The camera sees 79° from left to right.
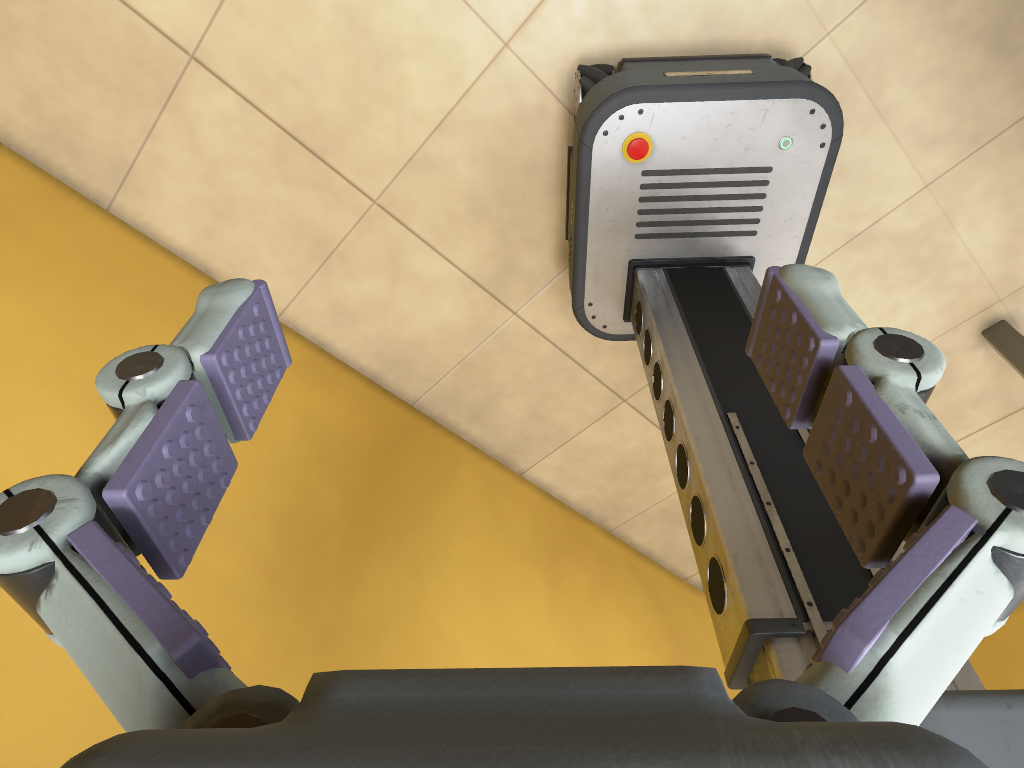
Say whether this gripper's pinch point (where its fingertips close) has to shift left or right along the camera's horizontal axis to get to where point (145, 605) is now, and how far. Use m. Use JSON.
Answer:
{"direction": "left", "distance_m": 0.044}

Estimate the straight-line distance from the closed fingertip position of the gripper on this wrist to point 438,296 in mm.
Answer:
1312

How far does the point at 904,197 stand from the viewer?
4.185ft

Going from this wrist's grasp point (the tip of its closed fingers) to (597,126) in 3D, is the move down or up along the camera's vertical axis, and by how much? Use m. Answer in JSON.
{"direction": "up", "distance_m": 0.379}

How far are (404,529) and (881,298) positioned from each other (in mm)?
1216

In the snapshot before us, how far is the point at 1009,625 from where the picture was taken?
7.333ft

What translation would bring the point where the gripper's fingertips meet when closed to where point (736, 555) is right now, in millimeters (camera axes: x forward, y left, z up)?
(487, -227, -190)

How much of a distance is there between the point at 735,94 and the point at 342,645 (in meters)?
1.113

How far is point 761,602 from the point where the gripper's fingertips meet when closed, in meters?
0.552

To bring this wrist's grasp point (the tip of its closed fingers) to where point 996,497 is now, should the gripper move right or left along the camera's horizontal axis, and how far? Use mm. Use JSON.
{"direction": "right", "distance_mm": 62}

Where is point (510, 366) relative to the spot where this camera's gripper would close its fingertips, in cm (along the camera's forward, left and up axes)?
(141.9, 0.5, 2.8)

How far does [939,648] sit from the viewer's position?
0.072m

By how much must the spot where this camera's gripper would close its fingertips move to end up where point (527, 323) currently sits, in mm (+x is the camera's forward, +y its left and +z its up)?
(1336, -36, 129)

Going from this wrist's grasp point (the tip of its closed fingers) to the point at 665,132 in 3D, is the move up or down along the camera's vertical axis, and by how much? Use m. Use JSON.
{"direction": "up", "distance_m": 0.372}

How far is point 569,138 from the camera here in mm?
1199

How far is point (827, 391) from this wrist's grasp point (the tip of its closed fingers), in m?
0.065

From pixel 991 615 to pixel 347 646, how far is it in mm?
1172

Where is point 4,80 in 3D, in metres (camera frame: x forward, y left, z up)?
(1.131, 0.932, 0.557)

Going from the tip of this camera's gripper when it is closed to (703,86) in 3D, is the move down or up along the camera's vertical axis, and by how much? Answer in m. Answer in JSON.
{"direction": "up", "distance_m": 0.426}

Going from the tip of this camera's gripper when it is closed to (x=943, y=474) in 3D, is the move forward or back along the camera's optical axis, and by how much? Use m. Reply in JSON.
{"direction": "back", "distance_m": 0.049}
